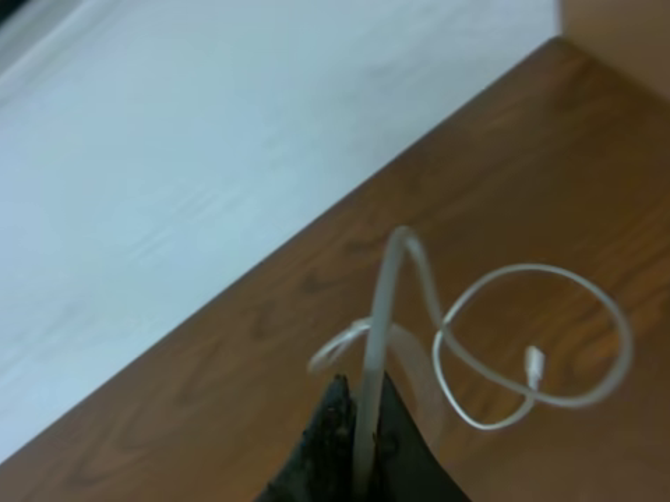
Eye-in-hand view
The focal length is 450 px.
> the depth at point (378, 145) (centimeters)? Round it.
From where the picture was taken, point (378, 145) is about 60 cm away.
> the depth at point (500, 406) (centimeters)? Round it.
From where the picture was taken, point (500, 406) is about 44 cm away.
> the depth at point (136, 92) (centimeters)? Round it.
From where the picture was taken, point (136, 92) is about 42 cm away.
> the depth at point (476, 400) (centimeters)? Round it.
From where the picture was taken, point (476, 400) is about 46 cm away.
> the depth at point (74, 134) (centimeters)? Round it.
From where the picture was taken, point (74, 134) is about 42 cm away.
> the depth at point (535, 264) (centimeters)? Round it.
From where the picture was taken, point (535, 264) is about 49 cm away.
